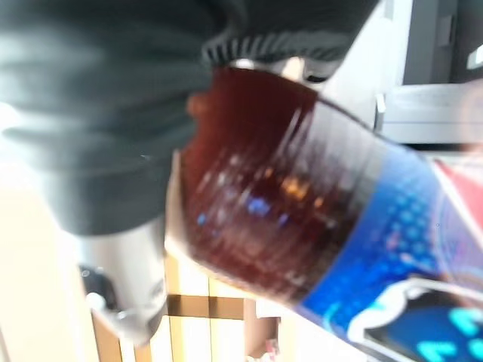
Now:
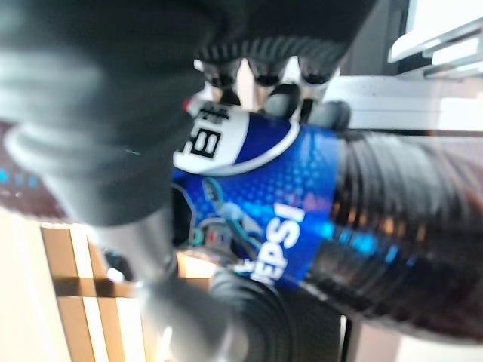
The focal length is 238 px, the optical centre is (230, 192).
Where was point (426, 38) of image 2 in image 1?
out of view
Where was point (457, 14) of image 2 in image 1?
out of view
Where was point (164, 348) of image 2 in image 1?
out of view
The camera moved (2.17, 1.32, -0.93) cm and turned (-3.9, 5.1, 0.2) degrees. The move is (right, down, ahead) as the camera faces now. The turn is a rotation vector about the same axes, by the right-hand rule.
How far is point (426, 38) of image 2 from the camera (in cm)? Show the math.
Match in image 1: out of view, so can't triangulate
Estimated depth ≈ 19.8 cm
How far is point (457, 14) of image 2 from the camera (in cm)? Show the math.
Match in image 1: out of view, so can't triangulate
Estimated depth ≈ 16.7 cm
